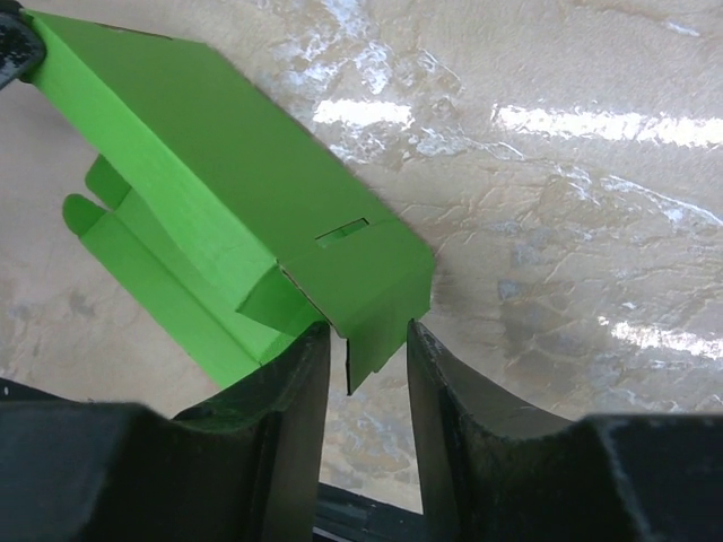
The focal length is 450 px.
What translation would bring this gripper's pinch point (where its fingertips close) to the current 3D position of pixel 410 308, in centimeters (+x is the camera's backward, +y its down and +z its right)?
(-3.2, -0.5, 1.8)

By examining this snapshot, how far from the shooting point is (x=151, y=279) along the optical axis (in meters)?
0.24

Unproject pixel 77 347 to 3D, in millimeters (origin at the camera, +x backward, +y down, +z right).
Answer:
(-289, 46, -193)

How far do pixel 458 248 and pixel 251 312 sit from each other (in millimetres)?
96

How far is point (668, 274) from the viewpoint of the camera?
0.17 metres

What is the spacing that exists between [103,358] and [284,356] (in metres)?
0.23

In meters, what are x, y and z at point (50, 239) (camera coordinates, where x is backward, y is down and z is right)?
(-0.280, -0.024, -0.204)

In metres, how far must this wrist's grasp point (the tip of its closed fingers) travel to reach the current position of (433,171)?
0.08

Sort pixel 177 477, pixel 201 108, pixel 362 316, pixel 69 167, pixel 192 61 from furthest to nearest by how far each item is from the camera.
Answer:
1. pixel 69 167
2. pixel 192 61
3. pixel 201 108
4. pixel 362 316
5. pixel 177 477

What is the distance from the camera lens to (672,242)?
16.8cm

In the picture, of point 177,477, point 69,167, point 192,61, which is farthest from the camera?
point 69,167

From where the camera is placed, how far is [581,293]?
0.18 m

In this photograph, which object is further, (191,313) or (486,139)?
(191,313)

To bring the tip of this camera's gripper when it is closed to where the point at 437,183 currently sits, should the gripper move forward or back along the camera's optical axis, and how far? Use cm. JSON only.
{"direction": "forward", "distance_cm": 4.4}

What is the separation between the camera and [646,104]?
0.534 feet

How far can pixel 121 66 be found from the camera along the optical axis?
0.508 feet

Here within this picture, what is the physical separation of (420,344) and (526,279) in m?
0.09

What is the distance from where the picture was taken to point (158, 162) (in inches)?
5.57

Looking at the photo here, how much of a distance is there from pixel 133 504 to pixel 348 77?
0.20 meters

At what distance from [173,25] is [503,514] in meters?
0.26

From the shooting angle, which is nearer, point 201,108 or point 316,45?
point 201,108

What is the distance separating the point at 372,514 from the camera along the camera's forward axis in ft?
0.77

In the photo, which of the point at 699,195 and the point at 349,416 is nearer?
the point at 699,195

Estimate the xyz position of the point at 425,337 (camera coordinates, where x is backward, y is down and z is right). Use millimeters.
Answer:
(-125, 17, 15)

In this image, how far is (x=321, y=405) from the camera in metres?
0.11

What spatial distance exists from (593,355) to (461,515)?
145 millimetres

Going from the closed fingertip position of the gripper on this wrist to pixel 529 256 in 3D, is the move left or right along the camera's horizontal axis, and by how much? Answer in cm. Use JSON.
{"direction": "right", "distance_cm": 6.8}
